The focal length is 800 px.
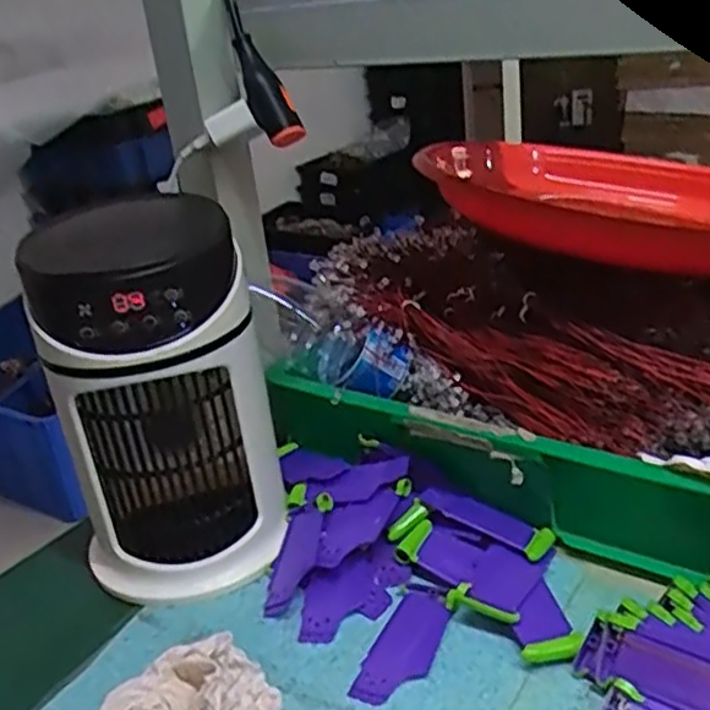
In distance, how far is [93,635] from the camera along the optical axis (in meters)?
0.500

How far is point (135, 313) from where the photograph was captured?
461 millimetres

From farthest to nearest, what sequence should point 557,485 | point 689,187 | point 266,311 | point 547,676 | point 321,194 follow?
point 321,194 > point 689,187 > point 266,311 > point 557,485 > point 547,676

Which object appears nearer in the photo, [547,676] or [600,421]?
[547,676]

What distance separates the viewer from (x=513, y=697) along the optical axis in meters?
0.429

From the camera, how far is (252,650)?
1.602 ft

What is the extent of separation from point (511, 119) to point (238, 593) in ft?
2.005

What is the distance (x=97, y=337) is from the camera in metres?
0.455

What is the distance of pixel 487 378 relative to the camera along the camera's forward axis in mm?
585

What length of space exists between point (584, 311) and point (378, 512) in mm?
241

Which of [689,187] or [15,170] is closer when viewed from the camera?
[689,187]

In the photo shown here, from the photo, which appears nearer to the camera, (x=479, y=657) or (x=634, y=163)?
(x=479, y=657)

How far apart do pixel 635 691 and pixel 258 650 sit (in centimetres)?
21.6

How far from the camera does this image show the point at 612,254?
0.643m

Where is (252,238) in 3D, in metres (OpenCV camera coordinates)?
(-0.076, -0.087, 0.597)

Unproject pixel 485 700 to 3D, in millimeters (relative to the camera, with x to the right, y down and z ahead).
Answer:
(70, 184, 428)

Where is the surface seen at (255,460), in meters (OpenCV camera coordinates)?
(-0.067, 0.071, 0.537)

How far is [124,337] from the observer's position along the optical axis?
0.461m

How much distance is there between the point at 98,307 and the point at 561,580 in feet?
1.059

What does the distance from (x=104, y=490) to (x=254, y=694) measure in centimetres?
16.1

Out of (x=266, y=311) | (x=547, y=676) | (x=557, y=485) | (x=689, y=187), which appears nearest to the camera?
(x=547, y=676)

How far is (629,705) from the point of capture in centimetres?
40.1

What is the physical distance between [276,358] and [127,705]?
0.284m
